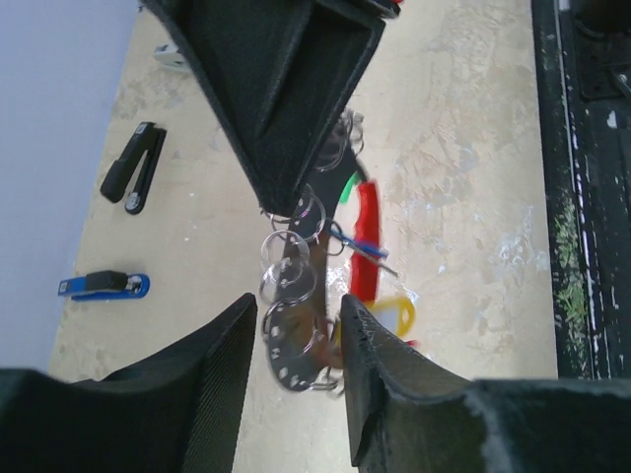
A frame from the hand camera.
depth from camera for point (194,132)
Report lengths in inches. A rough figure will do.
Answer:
approximately 25 inches
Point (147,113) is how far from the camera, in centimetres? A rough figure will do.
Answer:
approximately 68 centimetres
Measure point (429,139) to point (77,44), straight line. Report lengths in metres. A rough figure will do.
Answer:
approximately 0.63 metres
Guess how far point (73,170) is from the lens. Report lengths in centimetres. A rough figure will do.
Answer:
approximately 65 centimetres
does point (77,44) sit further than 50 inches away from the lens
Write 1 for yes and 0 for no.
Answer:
0
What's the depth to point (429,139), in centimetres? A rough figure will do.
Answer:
approximately 48 centimetres
